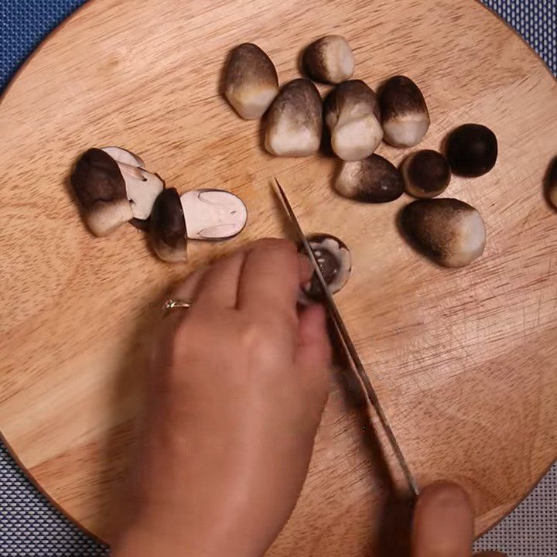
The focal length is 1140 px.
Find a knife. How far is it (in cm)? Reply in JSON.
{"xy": [351, 347], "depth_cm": 57.0}
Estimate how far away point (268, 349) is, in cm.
49.7
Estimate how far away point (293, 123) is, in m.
0.564
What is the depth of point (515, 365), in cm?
59.6
